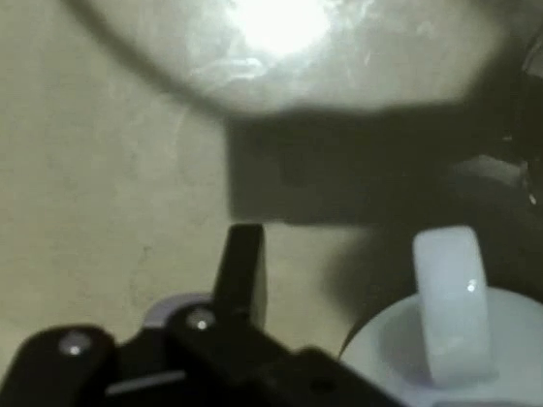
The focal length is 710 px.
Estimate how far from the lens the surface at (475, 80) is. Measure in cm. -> 17.5 cm
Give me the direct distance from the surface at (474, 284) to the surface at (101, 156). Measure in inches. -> 4.3 in
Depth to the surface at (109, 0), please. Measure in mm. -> 183 mm
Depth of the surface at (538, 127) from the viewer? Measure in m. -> 0.177 m
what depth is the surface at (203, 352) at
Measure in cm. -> 10.8 cm
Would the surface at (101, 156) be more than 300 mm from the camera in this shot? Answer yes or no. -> no
